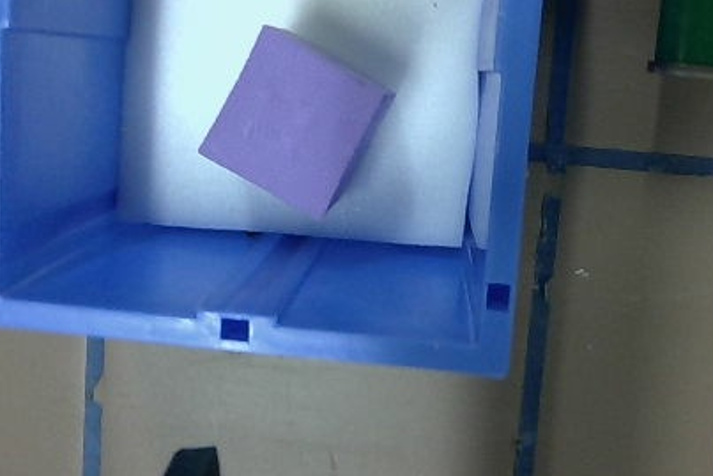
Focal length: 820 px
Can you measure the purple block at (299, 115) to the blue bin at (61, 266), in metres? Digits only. 0.120
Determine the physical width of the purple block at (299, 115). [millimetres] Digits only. 59
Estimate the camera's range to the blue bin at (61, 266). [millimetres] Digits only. 347
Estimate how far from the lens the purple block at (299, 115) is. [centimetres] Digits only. 34.2
